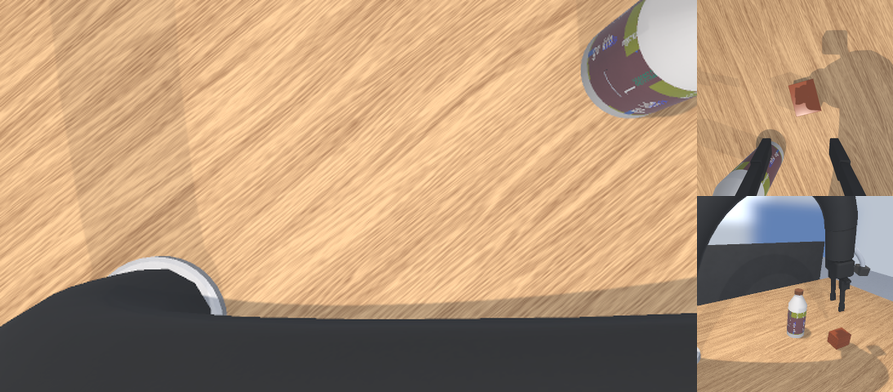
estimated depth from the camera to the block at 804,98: 22 cm
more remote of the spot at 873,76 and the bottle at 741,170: the spot at 873,76
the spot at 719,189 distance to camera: 15 cm
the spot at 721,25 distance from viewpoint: 29 cm
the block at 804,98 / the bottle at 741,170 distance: 15 cm
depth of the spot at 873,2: 23 cm
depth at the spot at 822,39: 25 cm
